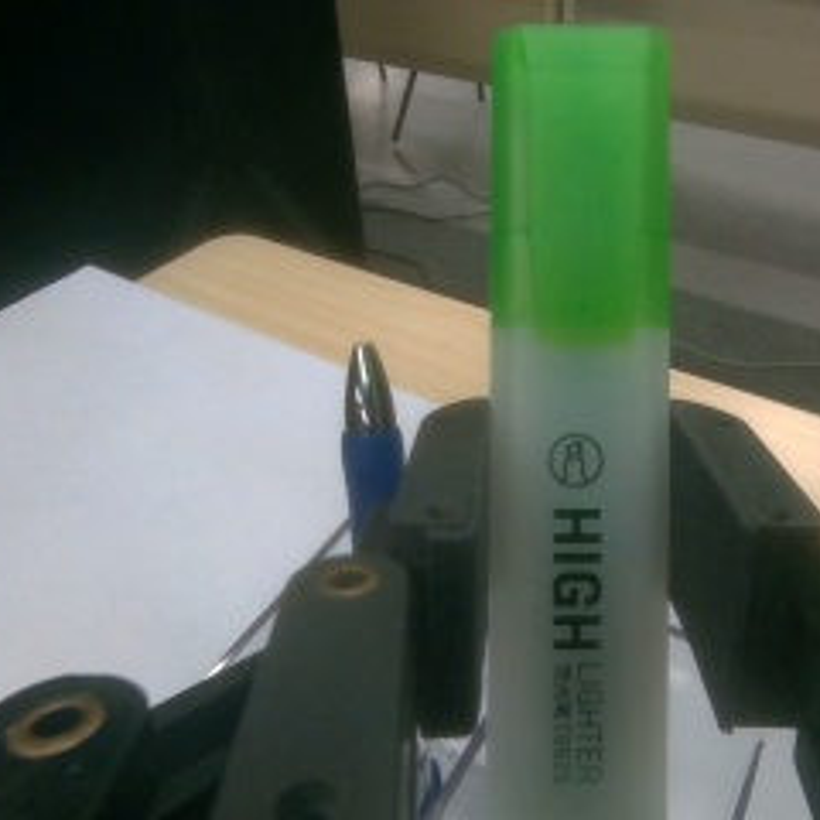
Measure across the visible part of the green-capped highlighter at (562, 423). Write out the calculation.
Actual span ≈ 2.0 cm
Opposite edges: (490, 423), (667, 423)
Span in the image = 667 - 490 = 177 px
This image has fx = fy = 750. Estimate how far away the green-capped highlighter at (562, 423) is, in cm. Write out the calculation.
Distance from the camera = focal length · actual span / span in the image = 750 · 2.0 / 177 = 8.5 cm
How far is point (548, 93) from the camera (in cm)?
8.2
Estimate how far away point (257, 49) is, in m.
0.93
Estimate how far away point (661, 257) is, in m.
0.08
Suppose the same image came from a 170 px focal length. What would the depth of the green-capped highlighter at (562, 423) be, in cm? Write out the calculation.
Distance from the camera = focal length · actual span / span in the image = 170 · 2.0 / 177 = 1.9 cm
